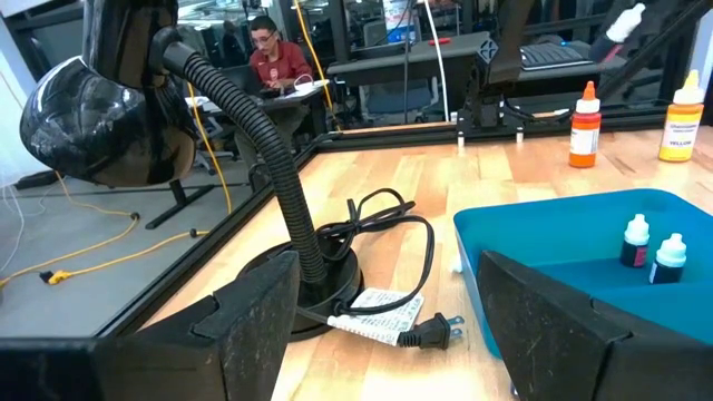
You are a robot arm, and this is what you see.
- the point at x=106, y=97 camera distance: 10.5 in
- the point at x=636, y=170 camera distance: 19.5 in
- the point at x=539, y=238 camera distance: 13.1 in
